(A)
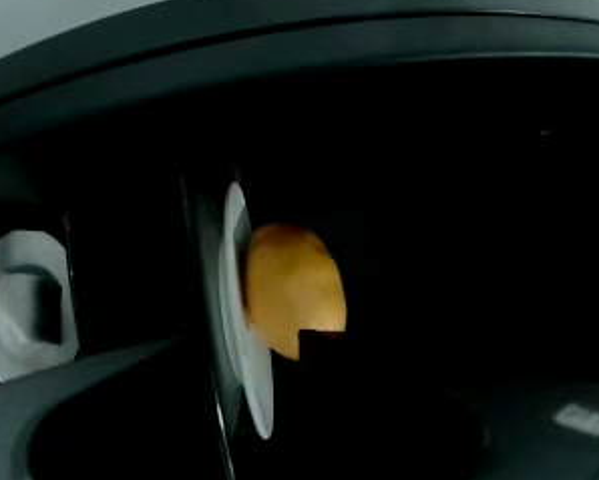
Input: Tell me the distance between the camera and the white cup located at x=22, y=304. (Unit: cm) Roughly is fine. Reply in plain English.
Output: From the viewpoint of this photo, the white cup located at x=22, y=304 is 19 centimetres away.
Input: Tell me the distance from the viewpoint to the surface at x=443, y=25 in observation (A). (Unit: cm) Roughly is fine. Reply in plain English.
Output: The surface at x=443, y=25 in observation (A) is at a depth of 7 centimetres.
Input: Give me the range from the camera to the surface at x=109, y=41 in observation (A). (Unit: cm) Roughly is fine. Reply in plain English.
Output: As far as I can tell, the surface at x=109, y=41 in observation (A) is 6 centimetres from the camera.
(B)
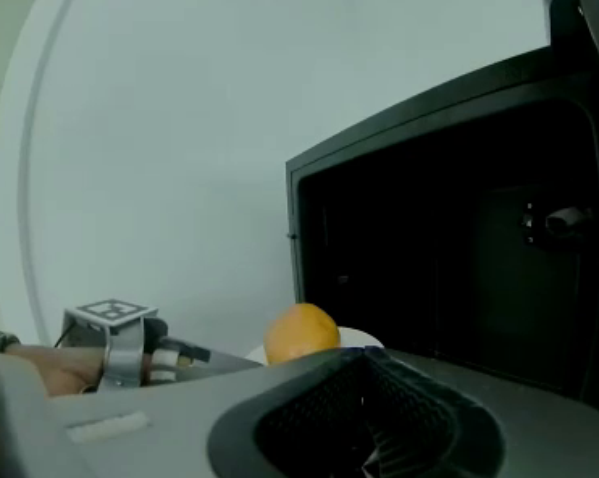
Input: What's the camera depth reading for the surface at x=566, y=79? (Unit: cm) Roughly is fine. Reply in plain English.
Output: Seen from the camera, the surface at x=566, y=79 lies at a depth of 6 centimetres.
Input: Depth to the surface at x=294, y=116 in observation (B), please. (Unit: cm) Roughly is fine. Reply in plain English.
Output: The scene depth at the surface at x=294, y=116 in observation (B) is 62 centimetres.
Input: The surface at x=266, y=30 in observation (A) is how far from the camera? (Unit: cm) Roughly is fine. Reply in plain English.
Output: From where the picture was taken, the surface at x=266, y=30 in observation (A) is about 7 centimetres away.
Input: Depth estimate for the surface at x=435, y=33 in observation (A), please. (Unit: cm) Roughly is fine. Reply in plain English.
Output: The photo places the surface at x=435, y=33 in observation (A) at a depth of 7 centimetres.
